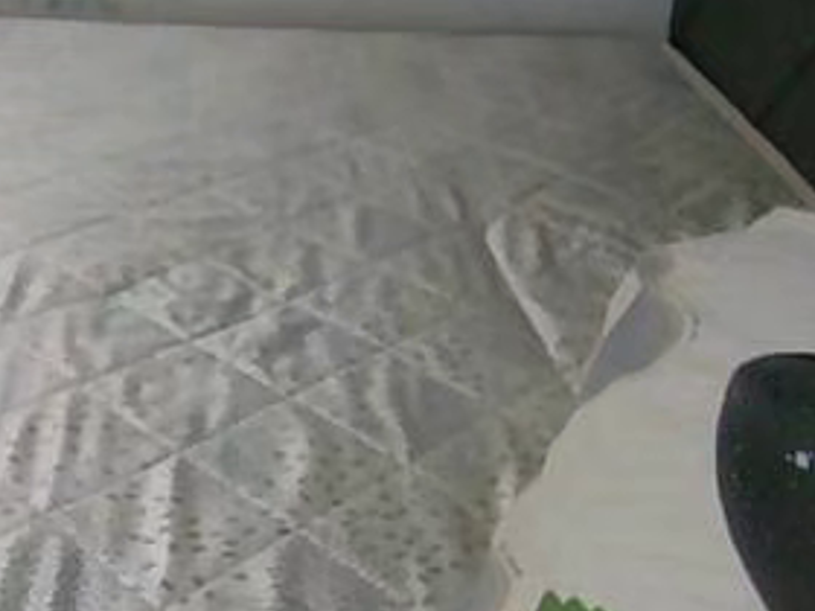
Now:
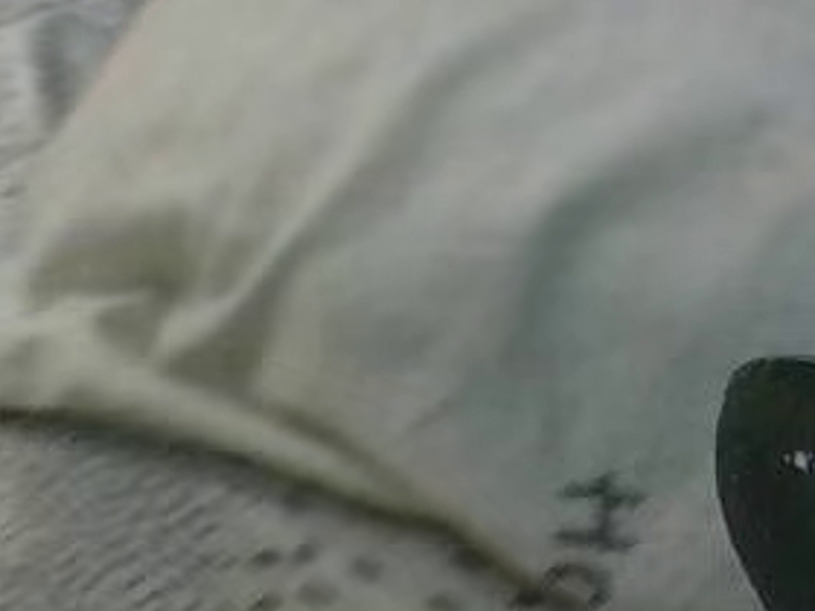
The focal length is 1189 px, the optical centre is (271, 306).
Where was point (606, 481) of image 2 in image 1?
out of view
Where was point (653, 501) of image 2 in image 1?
out of view
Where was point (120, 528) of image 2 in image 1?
out of view
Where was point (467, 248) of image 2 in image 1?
out of view
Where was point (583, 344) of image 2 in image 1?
out of view
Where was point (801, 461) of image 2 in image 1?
on the gripper
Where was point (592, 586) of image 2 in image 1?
out of view
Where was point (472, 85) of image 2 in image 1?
out of view
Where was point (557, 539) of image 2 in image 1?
out of view
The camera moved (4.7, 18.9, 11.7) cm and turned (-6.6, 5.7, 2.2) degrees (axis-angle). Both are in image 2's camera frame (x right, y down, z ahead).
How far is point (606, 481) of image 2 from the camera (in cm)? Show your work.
Match in image 1: out of view, so can't triangulate
Depth ~ 26.3 cm
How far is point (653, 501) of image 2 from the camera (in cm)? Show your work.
Match in image 1: out of view, so can't triangulate
Depth ~ 26.0 cm
